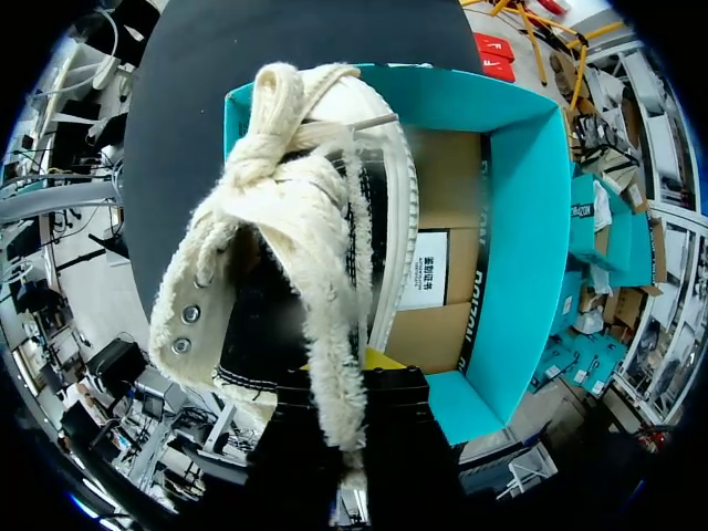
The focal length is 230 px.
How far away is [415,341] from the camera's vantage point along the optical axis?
34.0cm

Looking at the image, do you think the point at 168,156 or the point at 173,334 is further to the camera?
the point at 168,156

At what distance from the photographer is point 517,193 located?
20.8 cm

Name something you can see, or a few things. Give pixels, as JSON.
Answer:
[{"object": "shoe", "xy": [288, 221]}]

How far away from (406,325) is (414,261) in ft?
0.320

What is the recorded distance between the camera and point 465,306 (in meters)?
0.325

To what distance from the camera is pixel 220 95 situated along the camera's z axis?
24.1 centimetres

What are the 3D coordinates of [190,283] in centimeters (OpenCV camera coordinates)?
(-6.4, 0.8, 7.4)

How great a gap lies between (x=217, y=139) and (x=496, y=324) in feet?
1.542

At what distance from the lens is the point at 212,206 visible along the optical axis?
0.071 m

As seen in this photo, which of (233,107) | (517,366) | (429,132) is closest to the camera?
(233,107)

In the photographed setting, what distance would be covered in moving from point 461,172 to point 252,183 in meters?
0.285

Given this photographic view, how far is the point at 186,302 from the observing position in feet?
0.246

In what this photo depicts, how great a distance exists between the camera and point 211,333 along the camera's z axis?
90 mm

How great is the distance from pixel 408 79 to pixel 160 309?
0.204 m

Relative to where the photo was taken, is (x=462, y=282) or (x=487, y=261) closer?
(x=487, y=261)

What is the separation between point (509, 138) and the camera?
19.9cm

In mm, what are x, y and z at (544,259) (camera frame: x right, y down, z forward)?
(191, -4, 178)
